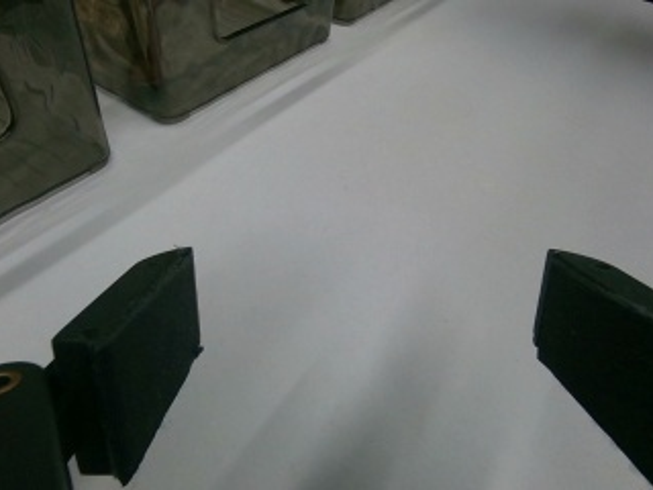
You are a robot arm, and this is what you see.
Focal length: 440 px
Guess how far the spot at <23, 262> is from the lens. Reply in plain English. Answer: Estimated at 16.0 cm.
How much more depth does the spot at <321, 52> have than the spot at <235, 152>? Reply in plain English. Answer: 7.8 cm, approximately.
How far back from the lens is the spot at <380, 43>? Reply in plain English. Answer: It's 31.8 cm away.
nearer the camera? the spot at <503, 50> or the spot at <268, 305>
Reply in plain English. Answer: The spot at <268, 305> is nearer.
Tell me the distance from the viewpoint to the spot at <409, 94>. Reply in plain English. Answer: The camera is 27.6 cm from the spot at <409, 94>.
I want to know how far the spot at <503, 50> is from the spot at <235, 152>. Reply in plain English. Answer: Best guess: 24.2 cm.
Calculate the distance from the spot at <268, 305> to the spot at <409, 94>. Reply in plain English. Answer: approx 17.9 cm
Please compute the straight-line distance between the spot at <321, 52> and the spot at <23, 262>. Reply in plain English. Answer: My estimate is 21.9 cm.
